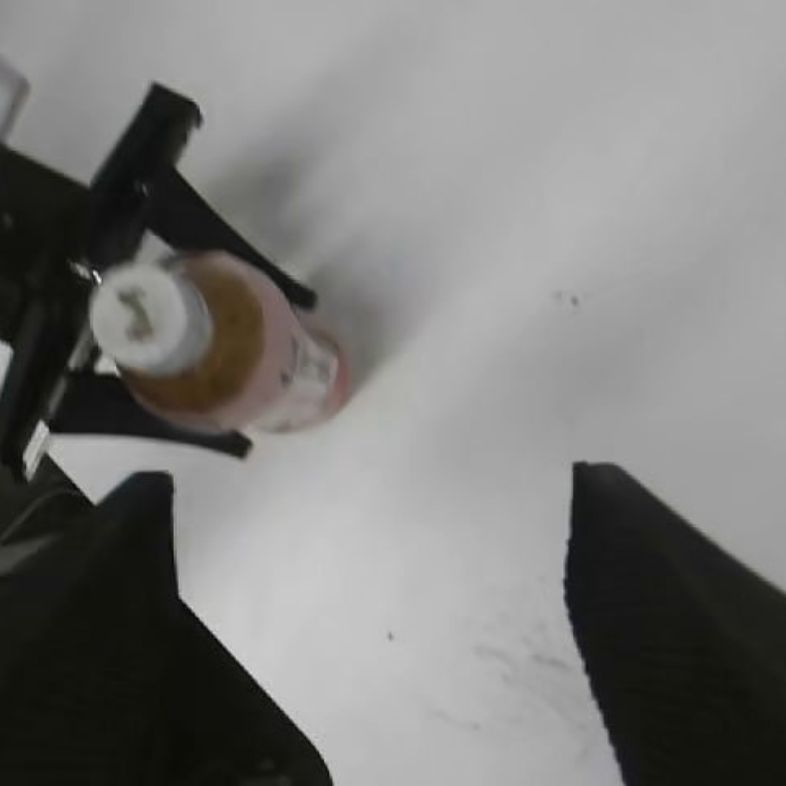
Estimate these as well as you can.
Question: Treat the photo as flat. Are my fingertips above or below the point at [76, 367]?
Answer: Below.

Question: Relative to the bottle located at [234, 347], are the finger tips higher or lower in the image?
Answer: Lower.

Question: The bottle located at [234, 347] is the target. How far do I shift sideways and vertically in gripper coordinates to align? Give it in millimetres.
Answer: Left 43 millimetres, then down 31 millimetres.

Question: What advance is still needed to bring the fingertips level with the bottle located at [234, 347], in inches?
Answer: 5.6 inches.

